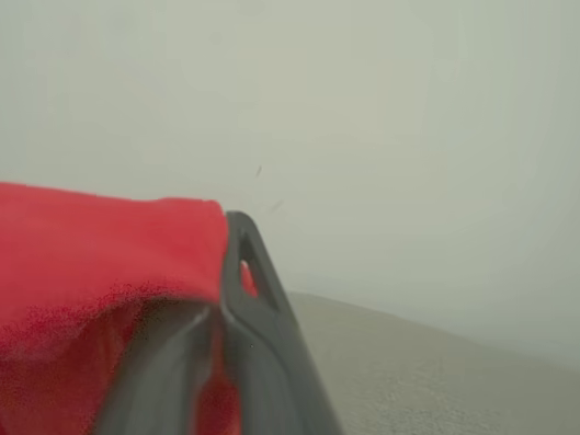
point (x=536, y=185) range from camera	23.1 inches
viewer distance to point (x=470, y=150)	22.7 inches
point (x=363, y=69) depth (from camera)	21.8 inches
